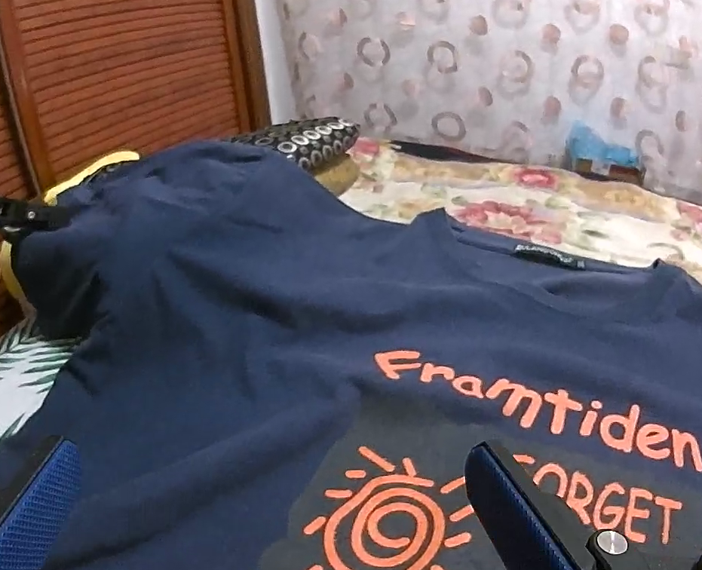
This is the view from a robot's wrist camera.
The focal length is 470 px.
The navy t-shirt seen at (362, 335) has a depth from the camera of 26.5 cm.
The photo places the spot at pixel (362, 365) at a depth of 24.7 cm.
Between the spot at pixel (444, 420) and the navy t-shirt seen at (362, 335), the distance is 7.3 cm.
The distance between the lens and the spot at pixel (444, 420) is 21.5 cm.
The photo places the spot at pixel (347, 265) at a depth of 32.9 cm.
